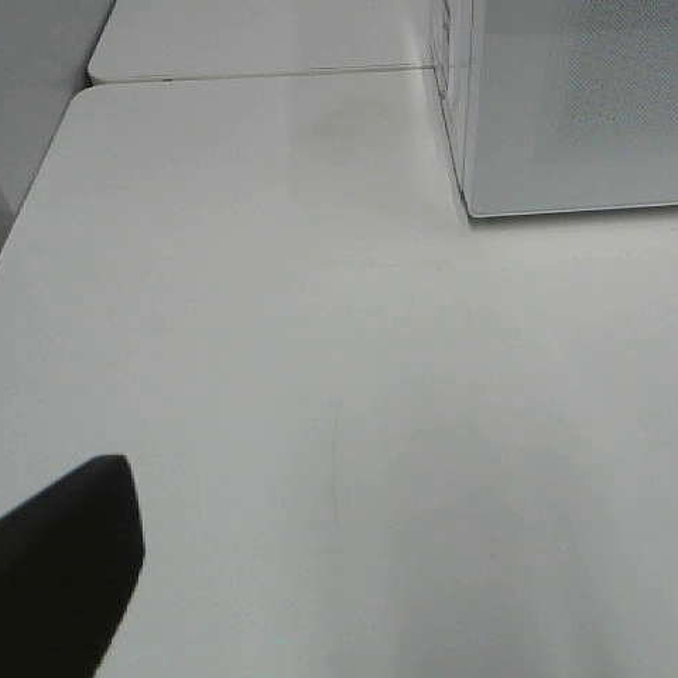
lateral move to align with the microwave @ [585, 105]: 12 cm right
the microwave @ [585, 105] camera distance: 47 cm
